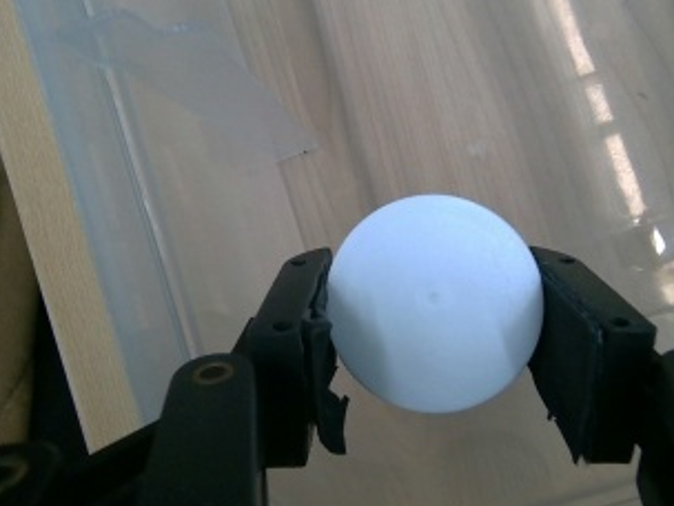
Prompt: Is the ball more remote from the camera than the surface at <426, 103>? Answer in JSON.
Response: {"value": false}

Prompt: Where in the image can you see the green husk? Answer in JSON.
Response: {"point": null}

